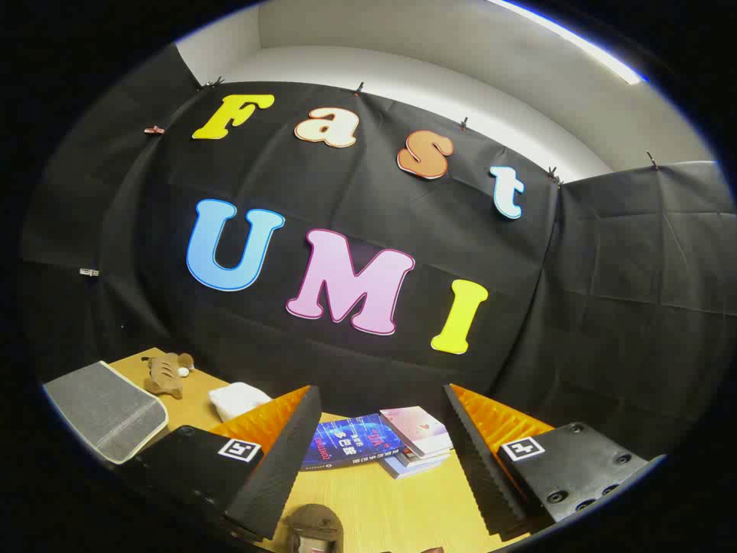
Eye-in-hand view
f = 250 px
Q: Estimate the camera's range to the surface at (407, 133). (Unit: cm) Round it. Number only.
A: 84
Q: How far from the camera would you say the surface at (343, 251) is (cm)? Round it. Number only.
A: 80
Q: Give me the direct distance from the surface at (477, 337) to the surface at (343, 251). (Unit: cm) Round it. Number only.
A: 61
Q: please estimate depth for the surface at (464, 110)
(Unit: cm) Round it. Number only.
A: 89
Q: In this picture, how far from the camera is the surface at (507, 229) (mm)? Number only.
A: 887
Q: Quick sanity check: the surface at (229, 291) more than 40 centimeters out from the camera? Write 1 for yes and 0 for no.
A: 1
